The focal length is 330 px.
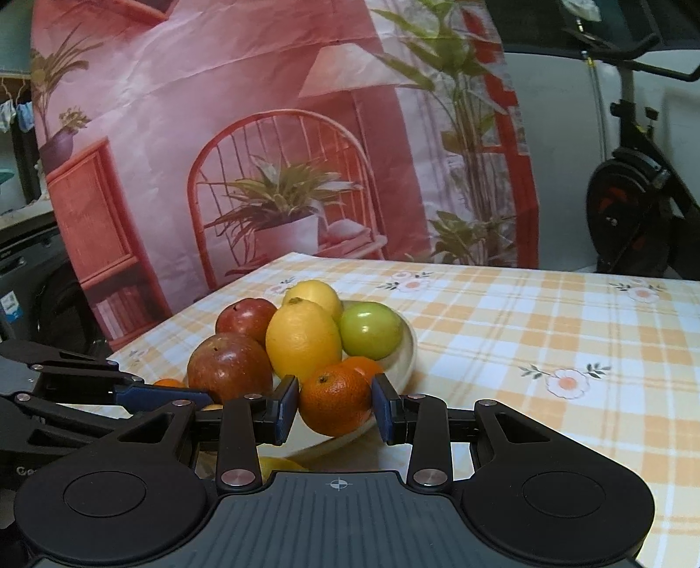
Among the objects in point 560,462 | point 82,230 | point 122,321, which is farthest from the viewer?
point 122,321

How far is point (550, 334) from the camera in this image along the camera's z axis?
0.220 m

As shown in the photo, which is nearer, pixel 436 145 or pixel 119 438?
pixel 119 438

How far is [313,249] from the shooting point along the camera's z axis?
2.368 ft

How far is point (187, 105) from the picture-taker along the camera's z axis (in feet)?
1.785

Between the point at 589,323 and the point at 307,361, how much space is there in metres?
0.232

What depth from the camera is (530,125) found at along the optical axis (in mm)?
1023

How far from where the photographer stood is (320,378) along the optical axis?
0.459 feet

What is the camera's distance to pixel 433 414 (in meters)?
0.089

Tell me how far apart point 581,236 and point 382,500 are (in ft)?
5.098

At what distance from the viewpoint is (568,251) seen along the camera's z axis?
3.843 ft

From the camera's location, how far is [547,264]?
124.1cm

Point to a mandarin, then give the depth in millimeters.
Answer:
(334, 401), 132 millimeters

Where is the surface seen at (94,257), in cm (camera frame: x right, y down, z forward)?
(-55.6, -11.1, 59.7)

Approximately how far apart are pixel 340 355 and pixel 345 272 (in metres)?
0.263

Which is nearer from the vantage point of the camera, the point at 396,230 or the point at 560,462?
the point at 560,462

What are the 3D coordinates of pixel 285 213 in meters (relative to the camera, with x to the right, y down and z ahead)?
(-0.107, -0.198, 0.681)

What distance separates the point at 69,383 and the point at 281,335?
0.143 metres
